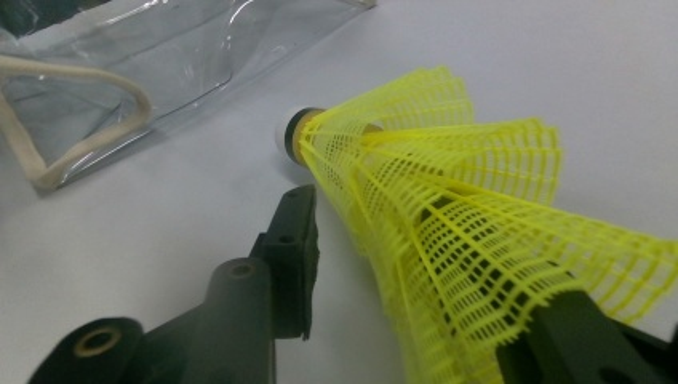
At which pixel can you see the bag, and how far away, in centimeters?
[160, 55], 25.9 centimeters

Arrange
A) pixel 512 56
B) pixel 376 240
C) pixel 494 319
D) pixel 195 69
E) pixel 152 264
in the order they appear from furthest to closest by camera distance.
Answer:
pixel 195 69 > pixel 512 56 > pixel 152 264 > pixel 376 240 > pixel 494 319

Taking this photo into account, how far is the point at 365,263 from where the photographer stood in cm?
12.8

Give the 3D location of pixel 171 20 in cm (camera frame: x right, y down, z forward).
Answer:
(-14.3, -14.9, 29.8)

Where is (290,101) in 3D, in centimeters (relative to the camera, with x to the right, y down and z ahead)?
(-2.7, -5.2, 19.8)

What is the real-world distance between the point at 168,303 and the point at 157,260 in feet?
0.07

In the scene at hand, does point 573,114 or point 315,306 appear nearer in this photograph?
point 315,306

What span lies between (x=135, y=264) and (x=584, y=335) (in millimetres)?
152

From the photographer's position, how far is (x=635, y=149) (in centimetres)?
14.0

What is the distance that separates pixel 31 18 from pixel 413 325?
0.44 meters

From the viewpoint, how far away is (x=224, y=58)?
0.24m

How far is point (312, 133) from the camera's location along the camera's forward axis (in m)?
0.12

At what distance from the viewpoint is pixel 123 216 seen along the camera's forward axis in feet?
0.53

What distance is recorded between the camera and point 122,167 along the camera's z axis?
0.18m

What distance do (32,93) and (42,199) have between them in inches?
4.58

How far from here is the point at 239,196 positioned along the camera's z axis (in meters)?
0.16

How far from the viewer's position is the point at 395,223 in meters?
0.08

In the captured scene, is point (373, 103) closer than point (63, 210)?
Yes
